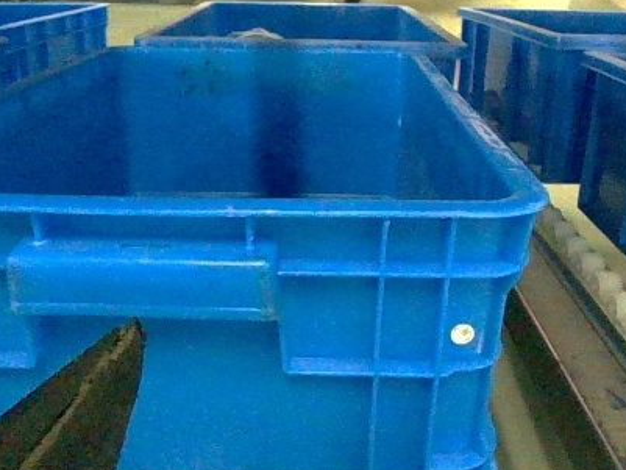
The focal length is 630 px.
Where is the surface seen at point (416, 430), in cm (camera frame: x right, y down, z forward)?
(4.6, 8.7, 28.3)

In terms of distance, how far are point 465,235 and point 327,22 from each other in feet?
2.961

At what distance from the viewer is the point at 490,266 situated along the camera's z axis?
24.8 centimetres

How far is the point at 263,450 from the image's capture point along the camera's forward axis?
295 mm

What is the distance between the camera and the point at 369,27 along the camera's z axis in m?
1.070

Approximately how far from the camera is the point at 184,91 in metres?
0.637

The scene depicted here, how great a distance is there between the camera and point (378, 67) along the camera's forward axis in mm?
618

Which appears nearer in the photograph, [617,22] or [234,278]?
[234,278]

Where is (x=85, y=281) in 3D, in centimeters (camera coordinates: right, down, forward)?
(-8.6, 1.8, 24.1)

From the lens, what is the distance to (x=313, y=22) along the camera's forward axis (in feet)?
3.496

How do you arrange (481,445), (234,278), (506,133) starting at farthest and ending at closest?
(506,133) > (481,445) > (234,278)

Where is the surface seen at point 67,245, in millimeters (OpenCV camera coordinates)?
(-95, 4, 245)

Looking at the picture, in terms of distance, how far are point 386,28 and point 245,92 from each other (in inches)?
20.48

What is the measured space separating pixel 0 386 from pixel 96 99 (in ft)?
1.187

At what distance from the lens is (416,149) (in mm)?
540

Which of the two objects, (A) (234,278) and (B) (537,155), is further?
(B) (537,155)

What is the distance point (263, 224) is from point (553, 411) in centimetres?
24.7

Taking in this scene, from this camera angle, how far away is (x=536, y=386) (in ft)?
1.366

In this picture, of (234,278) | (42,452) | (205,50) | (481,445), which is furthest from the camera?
(205,50)

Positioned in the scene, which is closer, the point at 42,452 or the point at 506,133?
the point at 42,452

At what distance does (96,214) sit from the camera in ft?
0.783

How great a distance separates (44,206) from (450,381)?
180 millimetres

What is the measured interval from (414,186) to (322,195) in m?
0.148
